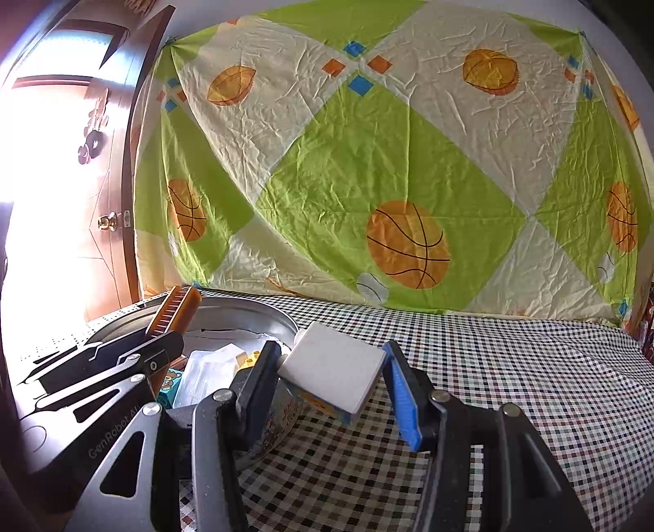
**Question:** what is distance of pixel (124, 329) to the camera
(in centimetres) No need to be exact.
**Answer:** The distance from the camera to pixel (124, 329) is 26 centimetres.

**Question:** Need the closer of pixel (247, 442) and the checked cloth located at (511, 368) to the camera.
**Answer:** Depth-wise, of pixel (247, 442) and the checked cloth located at (511, 368), the nearer is pixel (247, 442).

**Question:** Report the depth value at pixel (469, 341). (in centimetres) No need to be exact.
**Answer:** From the viewpoint of this photo, pixel (469, 341) is 35 centimetres away.

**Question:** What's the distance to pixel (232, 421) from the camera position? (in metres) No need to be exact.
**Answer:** Relative to the camera, pixel (232, 421) sits at a depth of 0.07 metres.

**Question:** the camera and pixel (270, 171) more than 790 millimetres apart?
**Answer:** Nope

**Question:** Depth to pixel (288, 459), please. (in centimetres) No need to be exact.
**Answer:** From the viewpoint of this photo, pixel (288, 459) is 17 centimetres away.

